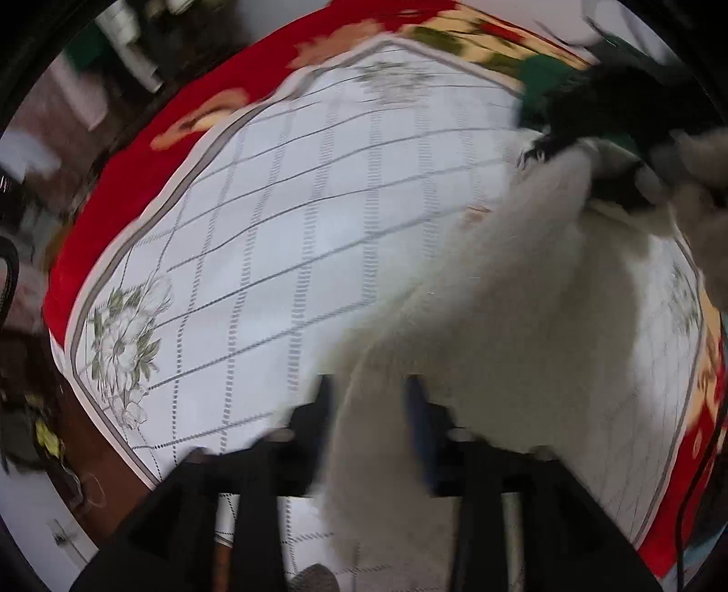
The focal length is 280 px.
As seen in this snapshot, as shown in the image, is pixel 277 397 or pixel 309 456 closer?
pixel 309 456

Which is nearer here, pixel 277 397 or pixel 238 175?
pixel 277 397

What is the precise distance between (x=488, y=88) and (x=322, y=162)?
1.103ft

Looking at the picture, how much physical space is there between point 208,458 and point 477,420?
186 millimetres

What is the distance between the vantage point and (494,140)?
290 mm

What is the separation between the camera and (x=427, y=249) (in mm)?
237

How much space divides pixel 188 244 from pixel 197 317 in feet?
0.288

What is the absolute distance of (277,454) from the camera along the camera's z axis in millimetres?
77

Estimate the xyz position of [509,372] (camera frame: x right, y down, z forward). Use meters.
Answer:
(0.116, 0.051, 0.204)

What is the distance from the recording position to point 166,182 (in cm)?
26.6

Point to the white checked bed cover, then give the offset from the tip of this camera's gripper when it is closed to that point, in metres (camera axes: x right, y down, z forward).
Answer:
(273, 228), offset (-0.089, -0.112, 0.116)

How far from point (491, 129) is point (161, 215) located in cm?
44.5

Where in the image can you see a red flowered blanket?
(137, 160)

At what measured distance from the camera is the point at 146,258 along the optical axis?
0.244 m

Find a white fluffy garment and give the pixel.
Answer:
(501, 296)

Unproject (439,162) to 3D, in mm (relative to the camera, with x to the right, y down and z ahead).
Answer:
(79, -163, 272)

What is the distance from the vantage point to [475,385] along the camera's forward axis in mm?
197

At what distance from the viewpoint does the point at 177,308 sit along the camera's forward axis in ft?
0.739

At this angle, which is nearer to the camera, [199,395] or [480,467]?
[480,467]

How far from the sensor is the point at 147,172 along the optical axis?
0.265 metres
